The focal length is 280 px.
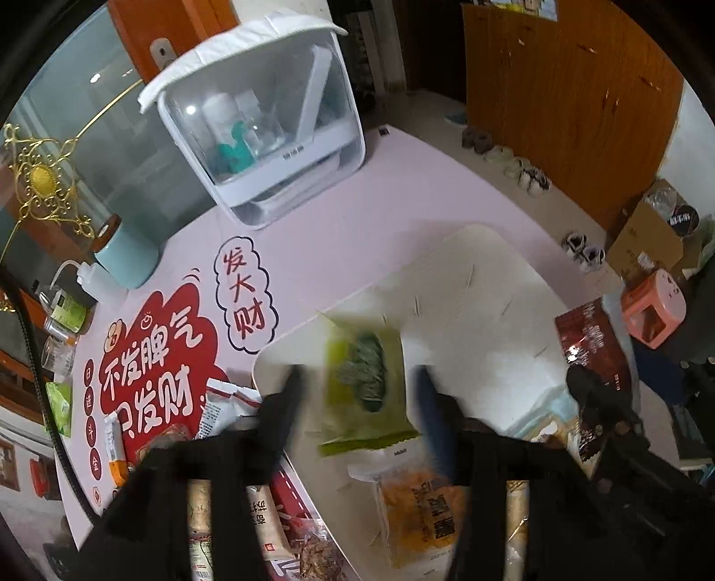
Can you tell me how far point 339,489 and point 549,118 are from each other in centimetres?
184.7

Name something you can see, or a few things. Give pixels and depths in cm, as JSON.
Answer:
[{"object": "white bin", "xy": [486, 263], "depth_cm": 25.2}]

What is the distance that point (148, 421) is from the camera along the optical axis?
11.56 inches

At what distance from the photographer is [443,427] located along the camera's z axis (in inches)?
3.18

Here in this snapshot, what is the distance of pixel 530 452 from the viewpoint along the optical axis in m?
0.062

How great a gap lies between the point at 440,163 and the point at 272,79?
0.306 metres

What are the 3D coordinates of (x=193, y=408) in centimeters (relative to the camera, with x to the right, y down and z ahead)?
(-21.0, 13.6, 29.3)

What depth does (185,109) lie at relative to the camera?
8.99 inches

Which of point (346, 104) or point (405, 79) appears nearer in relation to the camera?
point (346, 104)

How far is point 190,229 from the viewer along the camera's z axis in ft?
1.573

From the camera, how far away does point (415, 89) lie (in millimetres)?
2318

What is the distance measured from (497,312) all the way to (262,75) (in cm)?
41.2

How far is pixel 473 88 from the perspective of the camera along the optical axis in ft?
4.379

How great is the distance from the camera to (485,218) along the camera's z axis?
13.52 inches

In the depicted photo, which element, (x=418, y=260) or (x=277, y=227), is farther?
(x=277, y=227)

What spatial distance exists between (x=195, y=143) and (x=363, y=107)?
7.765ft

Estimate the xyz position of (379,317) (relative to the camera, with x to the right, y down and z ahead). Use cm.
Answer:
(2.3, 1.3, 26.0)

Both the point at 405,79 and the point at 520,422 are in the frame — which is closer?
the point at 520,422
